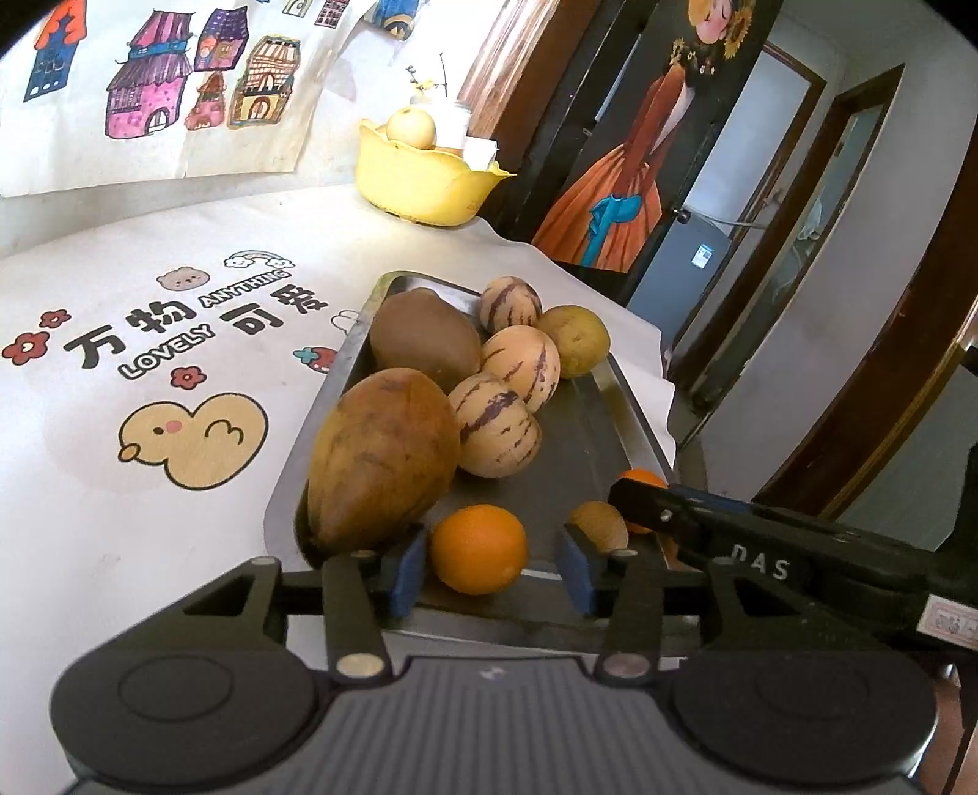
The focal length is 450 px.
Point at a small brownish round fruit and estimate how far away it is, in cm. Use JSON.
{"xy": [507, 302], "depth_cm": 32.0}
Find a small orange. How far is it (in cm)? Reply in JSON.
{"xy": [480, 553], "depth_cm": 14.3}
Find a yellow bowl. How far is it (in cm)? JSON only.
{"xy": [426, 186], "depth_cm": 45.7}
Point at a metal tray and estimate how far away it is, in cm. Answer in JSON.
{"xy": [599, 434], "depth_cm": 29.1}
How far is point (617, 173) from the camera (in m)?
0.954
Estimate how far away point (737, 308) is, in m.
2.105
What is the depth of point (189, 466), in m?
0.147
